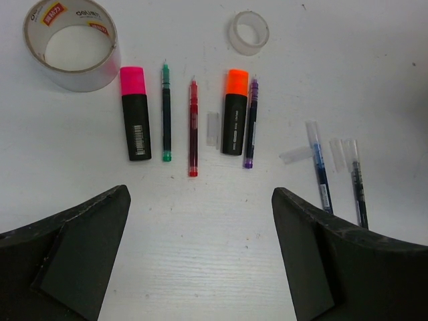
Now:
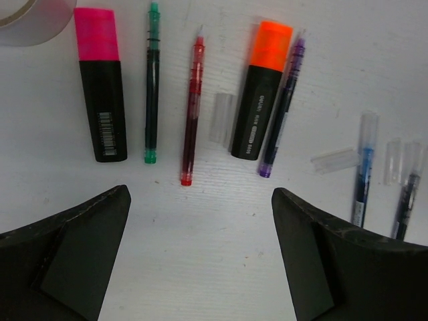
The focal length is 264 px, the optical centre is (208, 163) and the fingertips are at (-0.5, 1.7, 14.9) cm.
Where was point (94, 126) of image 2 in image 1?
[129, 135]
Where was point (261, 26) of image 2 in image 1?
[229, 72]
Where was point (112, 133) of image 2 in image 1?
[142, 139]
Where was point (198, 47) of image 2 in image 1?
[193, 86]
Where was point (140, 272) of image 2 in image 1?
[163, 258]
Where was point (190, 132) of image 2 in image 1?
[193, 138]
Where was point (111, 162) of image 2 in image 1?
[140, 161]
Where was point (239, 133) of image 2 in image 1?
[226, 137]
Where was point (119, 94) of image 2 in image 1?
[146, 114]
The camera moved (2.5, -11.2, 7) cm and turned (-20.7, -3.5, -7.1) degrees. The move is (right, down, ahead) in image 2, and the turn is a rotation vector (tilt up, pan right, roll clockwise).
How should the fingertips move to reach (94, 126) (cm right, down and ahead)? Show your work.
Match in image 1: (129, 135)
Lens distortion: small
With the camera's turn undone = (129, 135) rotated by (20.7, 3.5, 7.1) degrees = (149, 21)
Shift in y = 21 - 126 = -105 px
Pixels from centre = 21 - 163 = -142 px
Depth = (focal length * move down - pixels from centre * move ahead) / shift = (264 * (-11.2) - (-142) * 7) / (-105) = (-2956.8 - (-994)) / (-105) = -1962.8 / (-105) = 18.7 cm
Right of the camera ≈ -8.3 cm
Down from the camera ≈ -2.6 cm
From the fingertips = (right, down, depth) - fingertips = (-8.3, -2.6, 18.7) - (-0.5, 1.7, 14.9) = (-7.8, -4.3, 3.8) cm
Between the fingers? no
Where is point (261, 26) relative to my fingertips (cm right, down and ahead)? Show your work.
Match in image 1: (229, 72)
Lens distortion: small
With the camera's turn undone = (229, 72) rotated by (20.7, 3.5, 7.1) degrees = (273, -52)
Shift in y = -52 - 26 = -78 px
Pixels from centre = -52 - 163 = -215 px
Depth = (focal length * move down - pixels from centre * move ahead) / shift = (264 * (-11.2) - (-215) * 7) / (-78) = (-2956.8 - (-1505)) / (-78) = -1451.8 / (-78) = 18.6 cm
Right of the camera = (x - centre x) * depth / focal length = (261 - 208) * 18.6 / 264 = 3.7 cm
Down from the camera = (y - centre y) * depth / focal length = (26 - 163) * 18.6 / 264 = -9.7 cm
From the fingertips = (right, down, depth) - fingertips = (3.7, -9.7, 18.6) - (-0.5, 1.7, 14.9) = (4.2, -11.4, 3.7) cm
Between the fingers? no
